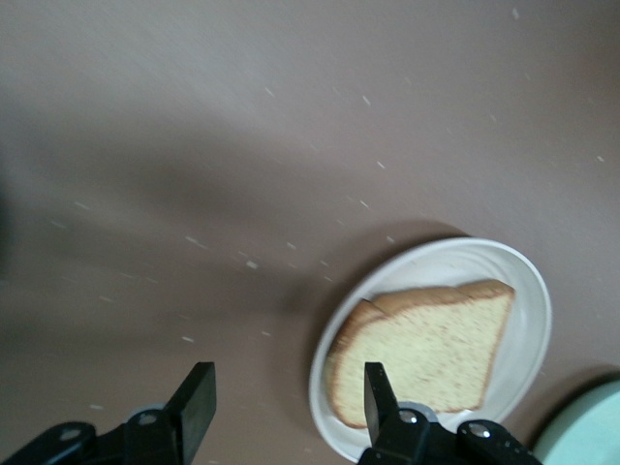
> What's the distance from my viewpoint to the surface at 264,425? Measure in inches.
around 11.3 inches
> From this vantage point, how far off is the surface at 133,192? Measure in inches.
around 8.2 inches
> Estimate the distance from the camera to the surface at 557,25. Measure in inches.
around 9.8 inches
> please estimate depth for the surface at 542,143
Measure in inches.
around 10.9 inches
